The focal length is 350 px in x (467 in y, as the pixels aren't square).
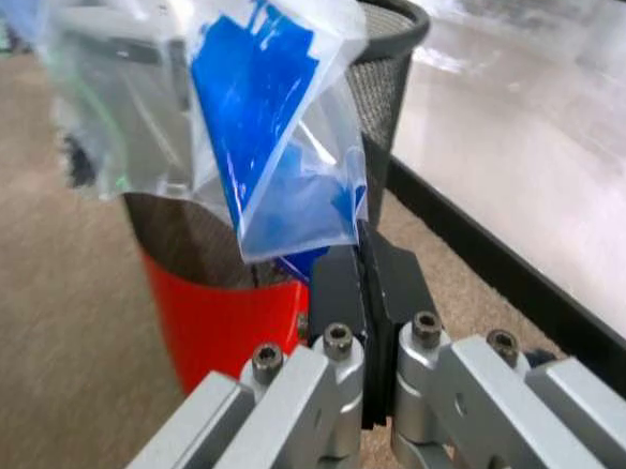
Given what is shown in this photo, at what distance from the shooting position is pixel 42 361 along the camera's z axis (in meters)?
0.356

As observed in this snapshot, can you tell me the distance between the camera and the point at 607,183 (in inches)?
12.96

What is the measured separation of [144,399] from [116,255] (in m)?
0.201

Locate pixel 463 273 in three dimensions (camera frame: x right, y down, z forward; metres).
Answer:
(0.208, 0.041, 0.473)

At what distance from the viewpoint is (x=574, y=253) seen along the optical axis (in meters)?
0.368

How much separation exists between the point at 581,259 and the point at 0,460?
0.565 m

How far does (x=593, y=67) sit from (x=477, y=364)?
0.324 metres

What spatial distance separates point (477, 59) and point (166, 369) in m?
0.431

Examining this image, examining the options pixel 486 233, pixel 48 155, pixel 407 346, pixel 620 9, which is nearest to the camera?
pixel 407 346

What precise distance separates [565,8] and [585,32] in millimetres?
36

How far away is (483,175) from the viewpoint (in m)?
0.447

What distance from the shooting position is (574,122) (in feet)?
1.050

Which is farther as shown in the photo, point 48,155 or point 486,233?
point 48,155

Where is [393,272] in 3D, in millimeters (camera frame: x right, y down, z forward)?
(26, 9, 111)

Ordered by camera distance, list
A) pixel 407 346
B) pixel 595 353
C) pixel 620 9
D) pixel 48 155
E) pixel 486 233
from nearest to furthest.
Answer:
pixel 407 346 → pixel 620 9 → pixel 595 353 → pixel 486 233 → pixel 48 155

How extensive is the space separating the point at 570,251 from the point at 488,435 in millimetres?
391

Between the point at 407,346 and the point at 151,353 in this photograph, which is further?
the point at 151,353

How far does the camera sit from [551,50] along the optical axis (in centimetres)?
33.8

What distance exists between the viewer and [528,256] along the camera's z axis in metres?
0.412

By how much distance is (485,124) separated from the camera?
0.432 metres

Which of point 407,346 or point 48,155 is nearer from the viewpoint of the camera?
point 407,346

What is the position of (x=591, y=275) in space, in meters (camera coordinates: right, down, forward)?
(0.294, 0.033, 0.357)

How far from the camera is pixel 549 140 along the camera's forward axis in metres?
0.368
